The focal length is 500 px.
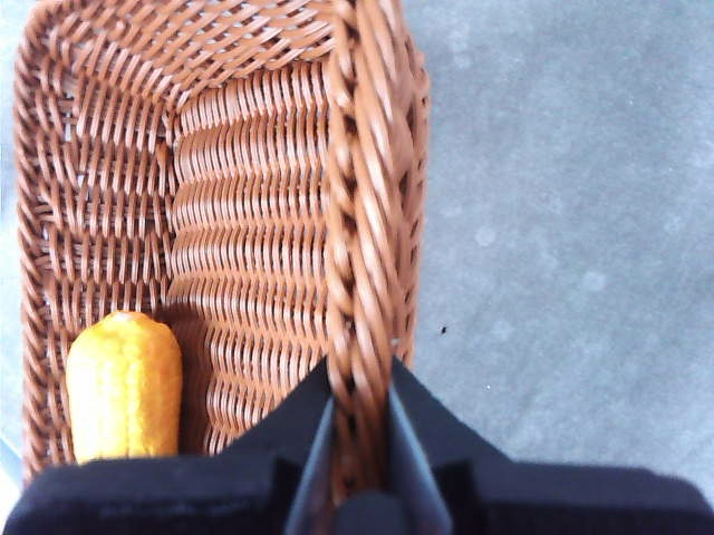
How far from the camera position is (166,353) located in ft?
0.73

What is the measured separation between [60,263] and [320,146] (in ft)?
0.43

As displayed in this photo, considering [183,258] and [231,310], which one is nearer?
[231,310]

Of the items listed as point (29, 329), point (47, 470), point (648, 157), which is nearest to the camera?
point (47, 470)

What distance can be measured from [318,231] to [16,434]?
352 millimetres

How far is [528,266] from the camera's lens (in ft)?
0.92

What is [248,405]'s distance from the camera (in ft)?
0.68

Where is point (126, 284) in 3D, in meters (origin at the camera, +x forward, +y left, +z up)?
(0.249, 0.118, -0.009)

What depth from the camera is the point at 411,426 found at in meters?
0.09

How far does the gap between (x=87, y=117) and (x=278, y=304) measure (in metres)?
0.13

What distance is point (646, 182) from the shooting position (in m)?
0.27

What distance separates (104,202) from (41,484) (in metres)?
0.22

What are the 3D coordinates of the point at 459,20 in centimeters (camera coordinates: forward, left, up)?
(31.2, -5.7, 15.2)

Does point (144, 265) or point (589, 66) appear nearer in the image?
point (144, 265)

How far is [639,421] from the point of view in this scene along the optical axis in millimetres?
255

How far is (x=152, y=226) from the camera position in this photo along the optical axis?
257mm

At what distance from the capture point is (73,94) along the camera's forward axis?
0.767 ft
